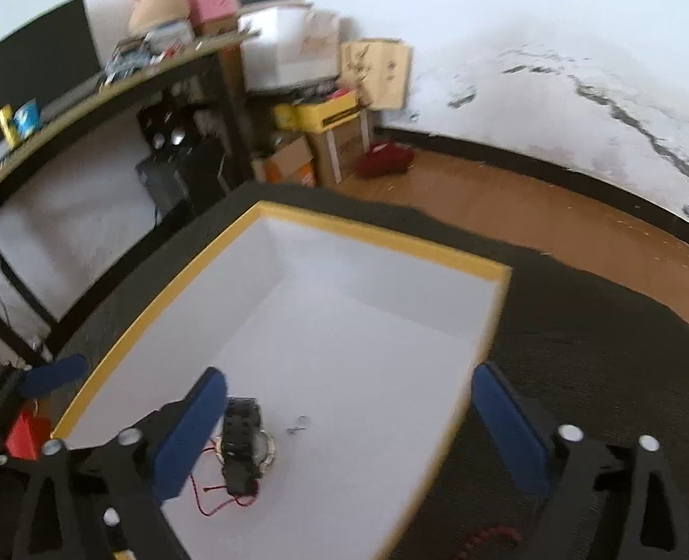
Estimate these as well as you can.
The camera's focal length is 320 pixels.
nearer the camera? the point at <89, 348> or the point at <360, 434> The point at <360, 434>
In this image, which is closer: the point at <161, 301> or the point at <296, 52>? The point at <161, 301>
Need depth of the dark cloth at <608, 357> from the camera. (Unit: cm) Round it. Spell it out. Twenty-three centimetres
